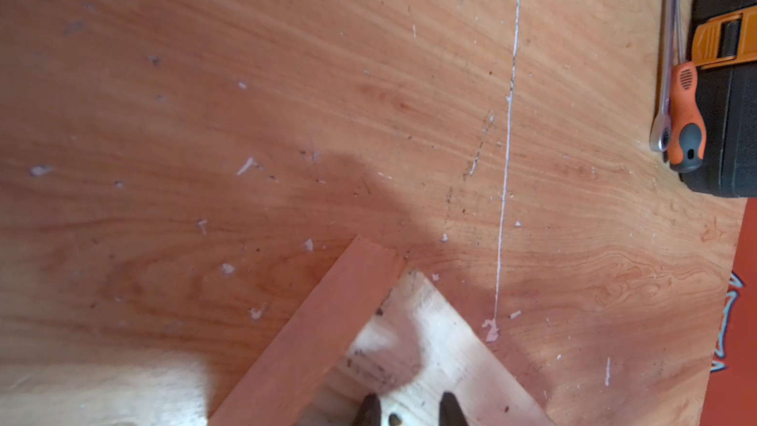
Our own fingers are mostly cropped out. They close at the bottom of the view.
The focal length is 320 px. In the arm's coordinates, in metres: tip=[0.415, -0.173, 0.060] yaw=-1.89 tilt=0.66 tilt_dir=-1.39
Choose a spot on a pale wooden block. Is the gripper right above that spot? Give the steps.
Pale wooden block: pixel (465, 342)
Spot straight below the gripper: (398, 401)
Error right in the image ≈ 0.027 m
Error up in the image ≈ 0.011 m
Image right, in the arm's axes = (cos(yaw), sin(yaw)) = (cos(-1.89), sin(-1.89)) = (-0.314, -0.949)
Image up, in the arm's axes = (-sin(yaw), cos(yaw)) = (0.949, -0.314)
Move = error right * image right + error up * image up = 0.027 * (-0.314, -0.949) + 0.011 * (0.949, -0.314) = (0.002, -0.029) m
New position = tip + move = (0.415, -0.173) + (0.002, -0.029) = (0.417, -0.202) m
Distance to move = sqrt(0.002^2 + (-0.029)^2) = 0.029 m
Lined up (within 0.02 m)? 0.029 >= 0.02, so no
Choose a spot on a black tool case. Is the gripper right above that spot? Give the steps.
Black tool case: pixel (749, 98)
Spot straight below the gripper: (398, 401)
Error right in the image ≈ 0.339 m
Error up in the image ≈ 0.117 m
Image right, in the arm's axes = (cos(yaw), sin(yaw)) = (cos(-1.89), sin(-1.89)) = (-0.314, -0.949)
Image up, in the arm's axes = (-sin(yaw), cos(yaw)) = (0.949, -0.314)
Move = error right * image right + error up * image up = 0.339 * (-0.314, -0.949) + 0.117 * (0.949, -0.314) = (0.005, -0.358) m
New position = tip + move = (0.415, -0.173) + (0.005, -0.358) = (0.420, -0.531) m
Distance to move = sqrt(0.005^2 + (-0.358)^2) = 0.358 m
Lined up (within 0.02 m)? 0.358 >= 0.02, so no
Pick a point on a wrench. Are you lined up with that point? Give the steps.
Wrench: pixel (667, 48)
Spot straight below the gripper: (398, 401)
Error right in the image ≈ 0.279 m
Error up in the image ≈ 0.153 m
Image right, in the arm's axes = (cos(yaw), sin(yaw)) = (cos(-1.89), sin(-1.89)) = (-0.314, -0.949)
Image up, in the arm's axes = (-sin(yaw), cos(yaw)) = (0.949, -0.314)
Move = error right * image right + error up * image up = 0.279 * (-0.314, -0.949) + 0.153 * (0.949, -0.314) = (0.058, -0.313) m
New position = tip + move = (0.415, -0.173) + (0.058, -0.313) = (0.473, -0.486) m
Distance to move = sqrt(0.058^2 + (-0.313)^2) = 0.318 m
Lined up (within 0.02 m)? 0.318 >= 0.02, so no
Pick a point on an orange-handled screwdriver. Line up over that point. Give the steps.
Orange-handled screwdriver: pixel (685, 113)
Spot straight below the gripper: (398, 401)
Error right in the image ≈ 0.297 m
Error up in the image ≈ 0.106 m
Image right, in the arm's axes = (cos(yaw), sin(yaw)) = (cos(-1.89), sin(-1.89)) = (-0.314, -0.949)
Image up, in the arm's axes = (-sin(yaw), cos(yaw)) = (0.949, -0.314)
Move = error right * image right + error up * image up = 0.297 * (-0.314, -0.949) + 0.106 * (0.949, -0.314) = (0.007, -0.315) m
New position = tip + move = (0.415, -0.173) + (0.007, -0.315) = (0.422, -0.488) m
Distance to move = sqrt(0.007^2 + (-0.315)^2) = 0.315 m
Lined up to begin with (within 0.02 m)? 0.315 >= 0.02, so no
